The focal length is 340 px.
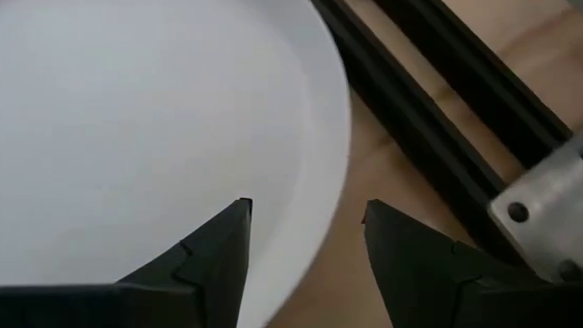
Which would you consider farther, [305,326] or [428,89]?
[428,89]

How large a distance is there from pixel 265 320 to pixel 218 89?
12.4cm

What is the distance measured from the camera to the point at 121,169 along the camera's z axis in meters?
0.173

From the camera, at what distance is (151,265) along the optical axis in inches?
2.54

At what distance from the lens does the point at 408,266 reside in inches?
3.15

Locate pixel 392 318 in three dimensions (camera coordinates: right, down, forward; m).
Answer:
(0.027, 0.042, 0.093)

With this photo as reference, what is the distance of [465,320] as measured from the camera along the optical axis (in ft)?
0.201

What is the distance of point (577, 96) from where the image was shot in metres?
0.213

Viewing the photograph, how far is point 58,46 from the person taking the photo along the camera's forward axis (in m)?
0.195

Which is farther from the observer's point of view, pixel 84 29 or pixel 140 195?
pixel 84 29

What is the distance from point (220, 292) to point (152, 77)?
158 millimetres

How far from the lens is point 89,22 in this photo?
203mm

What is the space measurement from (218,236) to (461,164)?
138 mm

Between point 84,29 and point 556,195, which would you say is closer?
point 556,195

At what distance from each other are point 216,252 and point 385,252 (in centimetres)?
4.7

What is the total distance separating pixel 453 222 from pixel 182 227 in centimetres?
13.7

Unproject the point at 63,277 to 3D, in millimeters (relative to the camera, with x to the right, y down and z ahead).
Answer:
(-104, 52, 152)

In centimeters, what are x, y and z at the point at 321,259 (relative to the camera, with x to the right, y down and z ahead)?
(1.4, 4.6, 16.3)

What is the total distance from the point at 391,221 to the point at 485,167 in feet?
0.341

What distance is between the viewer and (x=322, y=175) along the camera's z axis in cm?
17.4

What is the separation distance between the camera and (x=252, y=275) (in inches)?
6.00
